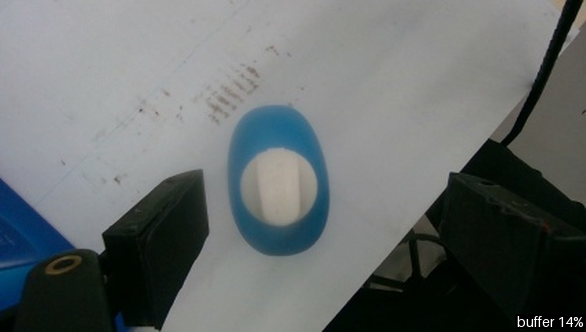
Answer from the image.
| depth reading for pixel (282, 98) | 32 centimetres. |
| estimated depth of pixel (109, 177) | 30 centimetres. |
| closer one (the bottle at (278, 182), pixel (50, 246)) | The bottle at (278, 182). |
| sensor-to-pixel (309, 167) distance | 13 centimetres. |
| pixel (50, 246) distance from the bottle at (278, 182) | 27 centimetres. |
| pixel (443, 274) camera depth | 55 centimetres. |
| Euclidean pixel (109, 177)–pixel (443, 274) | 56 centimetres. |
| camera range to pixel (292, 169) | 12 centimetres. |
